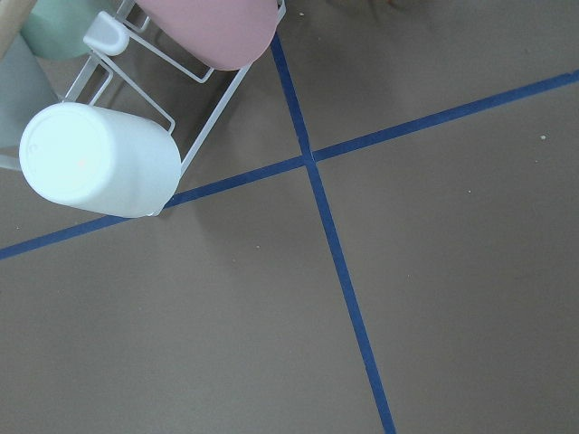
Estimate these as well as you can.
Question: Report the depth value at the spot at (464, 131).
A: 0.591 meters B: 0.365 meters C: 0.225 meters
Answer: B: 0.365 meters

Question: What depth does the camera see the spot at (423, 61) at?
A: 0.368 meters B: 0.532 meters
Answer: A: 0.368 meters

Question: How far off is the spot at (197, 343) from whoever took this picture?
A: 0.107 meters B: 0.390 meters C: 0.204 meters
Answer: B: 0.390 meters

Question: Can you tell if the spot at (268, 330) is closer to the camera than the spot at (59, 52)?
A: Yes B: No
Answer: B: No

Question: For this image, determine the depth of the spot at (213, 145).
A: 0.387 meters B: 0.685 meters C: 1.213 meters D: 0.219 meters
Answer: A: 0.387 meters

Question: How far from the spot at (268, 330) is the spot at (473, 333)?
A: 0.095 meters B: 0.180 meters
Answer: B: 0.180 meters

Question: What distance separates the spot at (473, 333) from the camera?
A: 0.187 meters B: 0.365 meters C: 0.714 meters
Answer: B: 0.365 meters

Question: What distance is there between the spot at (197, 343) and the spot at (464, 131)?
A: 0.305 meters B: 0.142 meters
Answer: A: 0.305 meters

